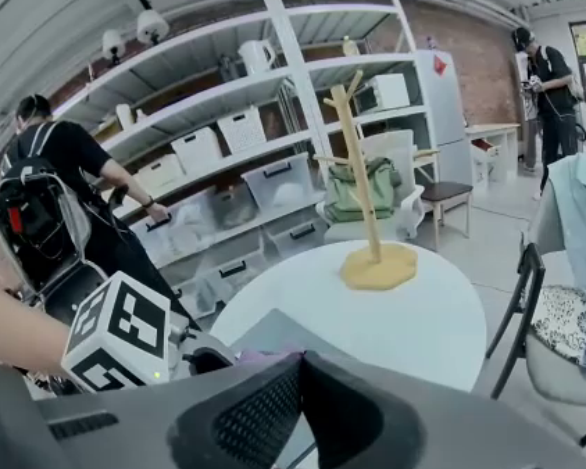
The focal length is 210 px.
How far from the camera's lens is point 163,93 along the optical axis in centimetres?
147.5

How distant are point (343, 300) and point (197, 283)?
3.848ft

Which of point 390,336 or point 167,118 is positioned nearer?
point 390,336

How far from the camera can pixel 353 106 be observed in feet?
5.802

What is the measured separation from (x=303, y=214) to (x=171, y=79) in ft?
5.077

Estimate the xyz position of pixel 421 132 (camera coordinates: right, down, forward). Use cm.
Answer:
(107.7, -89.0, 152.6)

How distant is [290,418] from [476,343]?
25.8 centimetres

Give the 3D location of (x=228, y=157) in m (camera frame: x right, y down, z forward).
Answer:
(-0.401, -0.480, 1.251)

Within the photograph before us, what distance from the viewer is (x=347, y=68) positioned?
1.299 meters

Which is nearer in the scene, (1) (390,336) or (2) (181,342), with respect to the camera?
(2) (181,342)

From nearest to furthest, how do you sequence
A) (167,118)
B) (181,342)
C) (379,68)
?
1. (181,342)
2. (167,118)
3. (379,68)

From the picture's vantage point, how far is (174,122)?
1285 millimetres

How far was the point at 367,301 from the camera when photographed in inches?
13.22

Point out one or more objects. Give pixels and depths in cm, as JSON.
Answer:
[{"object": "notebook", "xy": [260, 336], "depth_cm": 32.6}]

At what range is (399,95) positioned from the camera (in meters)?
1.345

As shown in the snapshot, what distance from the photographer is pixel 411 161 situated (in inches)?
41.52

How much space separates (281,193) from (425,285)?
3.806ft

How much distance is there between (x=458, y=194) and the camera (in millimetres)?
1207
